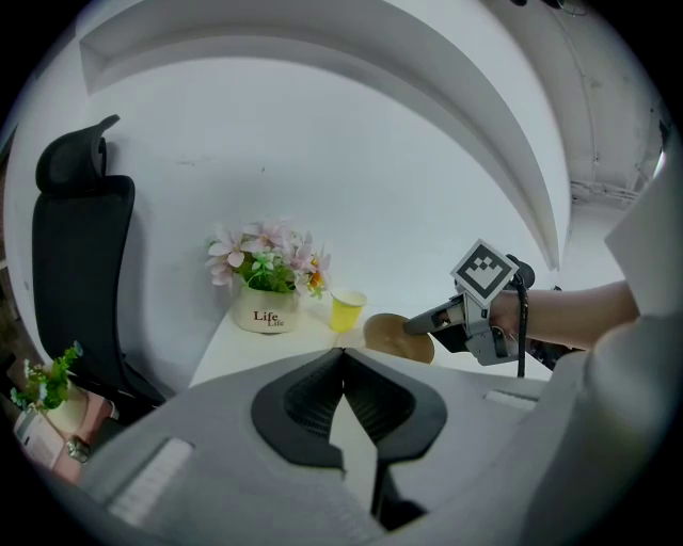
From the camera's point of view, is pixel [269, 140] more than 10 cm away? Reply YES or NO.
YES.
How far does the camera sit from pixel [327, 266]? Roughly is fine.
~22 cm.
Estimate the true distance between pixel [213, 262] and pixel [378, 156]. Roughly is fine.
~39 cm.
Which is at less depth: pixel [279, 262] or pixel [312, 347]?
Pixel [279, 262].
how far pixel [327, 266] from pixel [288, 203]
Roughly is fine.
~19 cm.
Pixel [213, 262] is how far from the camera? Roughly is fine.
~20 cm.
Estimate the distance that separates pixel [269, 140] and pixel [279, 262]. Roughly is fine.
~26 cm.
Depth to pixel [378, 156], please. Roughly is fine.
~32 cm.
